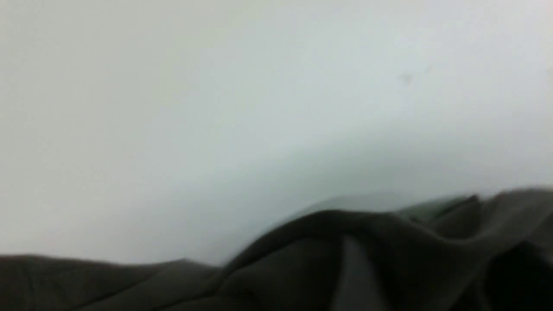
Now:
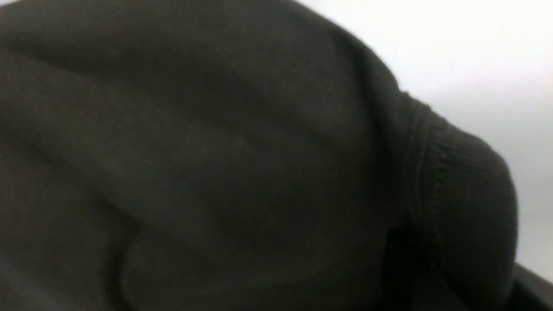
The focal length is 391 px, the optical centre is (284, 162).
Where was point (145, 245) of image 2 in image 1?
out of view
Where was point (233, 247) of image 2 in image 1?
out of view
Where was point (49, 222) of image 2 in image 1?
out of view
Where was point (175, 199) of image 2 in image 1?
out of view
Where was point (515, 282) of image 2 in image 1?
on the gripper
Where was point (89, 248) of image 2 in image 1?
out of view
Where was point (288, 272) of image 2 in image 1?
out of view
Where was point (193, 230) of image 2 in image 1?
out of view
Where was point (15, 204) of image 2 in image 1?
out of view
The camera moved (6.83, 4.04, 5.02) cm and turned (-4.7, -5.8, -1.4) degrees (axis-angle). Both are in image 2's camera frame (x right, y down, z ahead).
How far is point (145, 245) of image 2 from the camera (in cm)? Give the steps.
Match in image 1: out of view, so can't triangulate
Depth: about 12.9 cm
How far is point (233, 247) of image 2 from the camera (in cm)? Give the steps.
Match in image 1: out of view, so can't triangulate
Depth: about 12.3 cm
